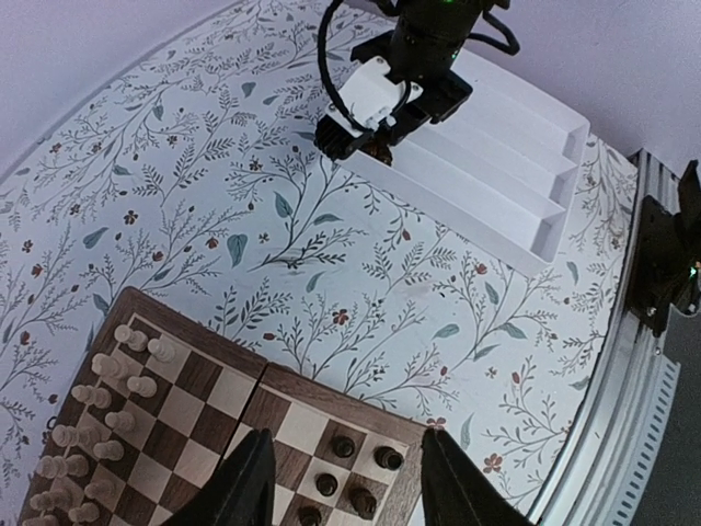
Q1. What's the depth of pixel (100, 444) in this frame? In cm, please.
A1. 20.7 cm

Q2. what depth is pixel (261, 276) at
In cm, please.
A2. 32.4 cm

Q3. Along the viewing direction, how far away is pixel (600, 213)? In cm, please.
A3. 39.2 cm

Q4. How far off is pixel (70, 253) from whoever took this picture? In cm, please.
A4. 31.6 cm

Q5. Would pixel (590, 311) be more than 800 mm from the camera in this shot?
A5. No

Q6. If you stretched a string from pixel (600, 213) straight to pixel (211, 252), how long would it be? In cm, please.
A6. 44.9 cm

